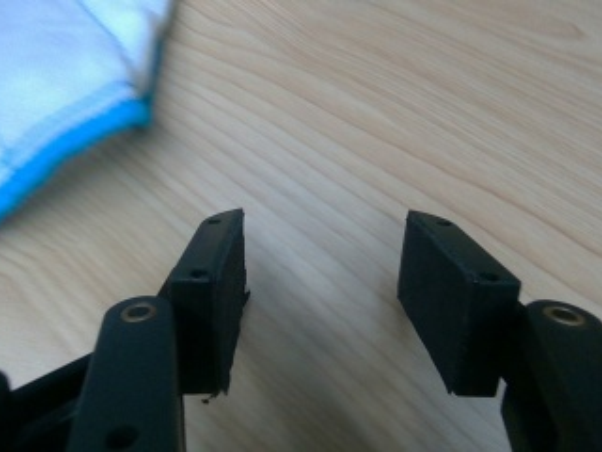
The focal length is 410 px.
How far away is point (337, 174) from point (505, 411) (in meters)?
0.08

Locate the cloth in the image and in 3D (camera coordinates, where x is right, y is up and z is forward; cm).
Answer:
[0,113], at (-9.2, 3.5, 12.1)

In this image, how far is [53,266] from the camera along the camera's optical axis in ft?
0.37

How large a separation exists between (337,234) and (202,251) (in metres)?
0.05

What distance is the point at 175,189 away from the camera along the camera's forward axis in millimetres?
127

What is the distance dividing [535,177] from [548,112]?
3.2 centimetres

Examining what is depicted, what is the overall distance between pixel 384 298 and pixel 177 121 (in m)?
0.09

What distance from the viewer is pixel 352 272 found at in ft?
0.38

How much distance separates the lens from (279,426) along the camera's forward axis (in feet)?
0.31

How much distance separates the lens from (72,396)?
0.06m

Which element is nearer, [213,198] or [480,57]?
[213,198]

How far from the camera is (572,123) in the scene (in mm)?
148

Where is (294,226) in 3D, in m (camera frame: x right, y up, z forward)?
(-0.002, 0.000, 0.122)

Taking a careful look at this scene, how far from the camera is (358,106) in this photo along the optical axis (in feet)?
0.48

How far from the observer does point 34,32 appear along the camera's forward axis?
13.3cm

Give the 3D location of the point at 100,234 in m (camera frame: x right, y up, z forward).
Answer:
(-0.059, -0.002, 0.118)

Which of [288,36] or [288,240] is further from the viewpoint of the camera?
[288,36]
